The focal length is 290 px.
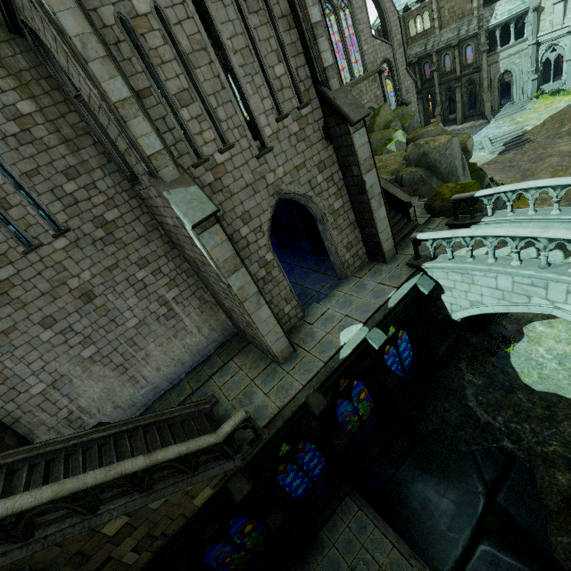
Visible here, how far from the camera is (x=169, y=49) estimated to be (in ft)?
24.3

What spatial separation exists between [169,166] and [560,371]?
17.1m

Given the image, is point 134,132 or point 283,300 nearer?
point 134,132

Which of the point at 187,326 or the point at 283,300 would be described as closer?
the point at 283,300

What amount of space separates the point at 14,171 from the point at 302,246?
1288 centimetres

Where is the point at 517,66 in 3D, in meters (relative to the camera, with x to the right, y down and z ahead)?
(26.46, -25.03, 32.62)

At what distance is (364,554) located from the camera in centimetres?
1040

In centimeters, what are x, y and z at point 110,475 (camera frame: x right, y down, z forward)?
(-382, 415, 623)

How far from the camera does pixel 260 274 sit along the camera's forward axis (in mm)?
10516

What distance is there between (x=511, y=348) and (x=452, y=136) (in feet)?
38.2

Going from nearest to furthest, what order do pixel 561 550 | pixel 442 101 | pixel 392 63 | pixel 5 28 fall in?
pixel 5 28 < pixel 561 550 < pixel 392 63 < pixel 442 101

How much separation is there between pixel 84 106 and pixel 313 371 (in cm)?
1118

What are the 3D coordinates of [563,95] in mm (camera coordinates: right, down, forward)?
(29507, -20224, 30312)

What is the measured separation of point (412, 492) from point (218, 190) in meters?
13.6

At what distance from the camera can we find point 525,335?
14086 mm

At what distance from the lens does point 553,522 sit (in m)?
9.33

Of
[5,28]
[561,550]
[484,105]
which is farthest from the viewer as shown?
[484,105]

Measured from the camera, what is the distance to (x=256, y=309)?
9.52 meters

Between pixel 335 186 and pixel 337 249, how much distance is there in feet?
8.51

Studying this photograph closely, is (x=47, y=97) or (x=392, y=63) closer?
(x=47, y=97)

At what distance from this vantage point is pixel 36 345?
973 centimetres

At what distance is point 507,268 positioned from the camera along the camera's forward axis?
893cm

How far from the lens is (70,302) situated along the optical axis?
1006 centimetres
